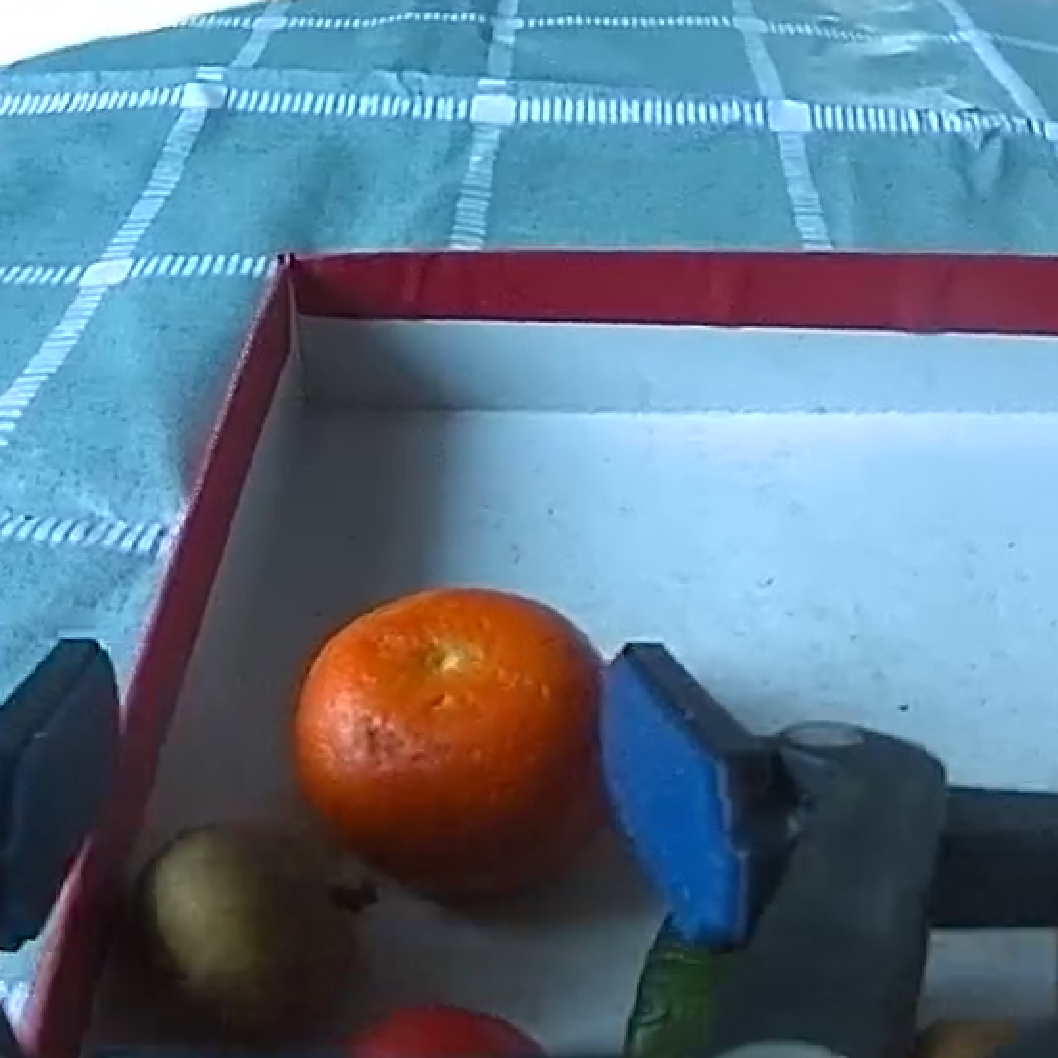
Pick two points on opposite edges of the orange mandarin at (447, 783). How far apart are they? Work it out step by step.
Real span ≈ 4.3 cm
Edge pixels: (443, 586), (451, 905)
Span in the image = √((451 − 443)² + (905 − 586)²) = 319 px
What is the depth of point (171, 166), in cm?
40.6
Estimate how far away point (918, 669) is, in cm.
21.7
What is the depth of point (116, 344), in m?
0.319
